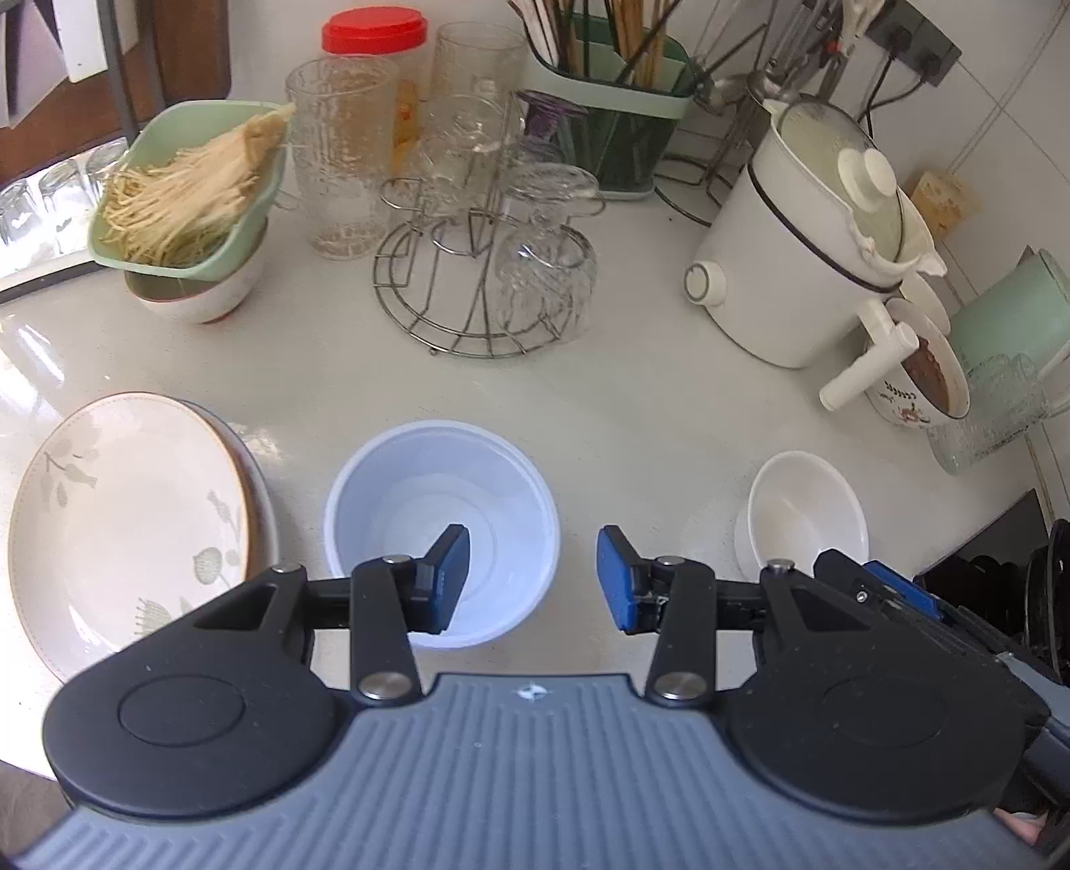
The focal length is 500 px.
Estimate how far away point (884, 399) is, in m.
0.418
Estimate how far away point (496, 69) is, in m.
0.345
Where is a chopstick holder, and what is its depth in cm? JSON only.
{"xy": [616, 113], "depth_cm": 39.1}
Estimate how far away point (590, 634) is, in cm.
28.7
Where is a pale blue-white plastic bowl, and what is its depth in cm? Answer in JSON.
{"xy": [441, 495], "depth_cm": 30.4}
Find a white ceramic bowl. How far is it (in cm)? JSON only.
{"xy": [802, 512], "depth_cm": 35.5}
